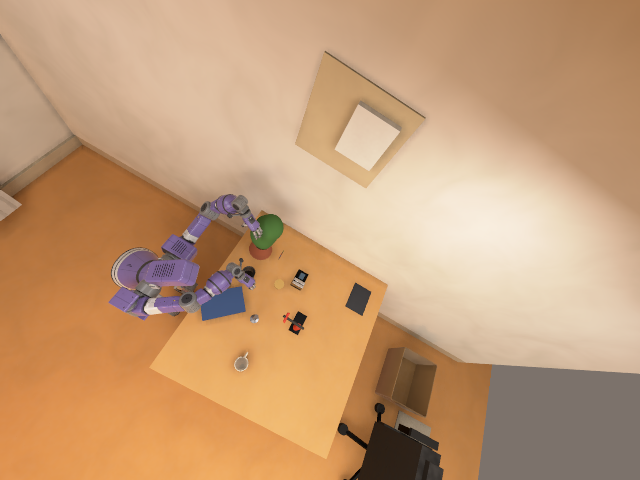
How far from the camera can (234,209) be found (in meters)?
1.468

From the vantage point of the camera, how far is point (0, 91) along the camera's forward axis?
195.2cm

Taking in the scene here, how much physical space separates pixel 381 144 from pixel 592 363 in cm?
224.6

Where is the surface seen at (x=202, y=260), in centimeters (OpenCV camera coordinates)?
(-119.0, 20.8, 268.8)

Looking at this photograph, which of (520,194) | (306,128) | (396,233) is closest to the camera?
(520,194)

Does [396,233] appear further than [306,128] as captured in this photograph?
Yes

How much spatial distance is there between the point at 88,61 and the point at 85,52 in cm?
6.5

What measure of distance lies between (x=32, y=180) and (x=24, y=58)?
1100 mm

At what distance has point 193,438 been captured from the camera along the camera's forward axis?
216.7 cm

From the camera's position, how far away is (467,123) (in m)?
0.965

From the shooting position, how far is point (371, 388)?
2733 millimetres

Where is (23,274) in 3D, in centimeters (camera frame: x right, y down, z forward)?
(-247.9, 28.8, 221.9)

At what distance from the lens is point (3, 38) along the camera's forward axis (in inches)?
71.52

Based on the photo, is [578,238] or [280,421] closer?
[578,238]

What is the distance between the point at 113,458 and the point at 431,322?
280.2 cm

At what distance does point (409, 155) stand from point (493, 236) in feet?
2.038

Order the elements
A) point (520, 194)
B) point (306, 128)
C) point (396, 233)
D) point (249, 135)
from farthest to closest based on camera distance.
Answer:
point (396, 233) > point (249, 135) > point (306, 128) > point (520, 194)

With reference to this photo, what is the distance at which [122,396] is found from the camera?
2.129 meters

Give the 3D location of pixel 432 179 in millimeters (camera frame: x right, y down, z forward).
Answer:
(519, -279, 1225)

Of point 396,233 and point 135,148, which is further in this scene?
point 135,148

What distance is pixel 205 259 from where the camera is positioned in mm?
2700

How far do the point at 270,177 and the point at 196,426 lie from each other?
2.126 meters

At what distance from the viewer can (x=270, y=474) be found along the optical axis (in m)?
2.233
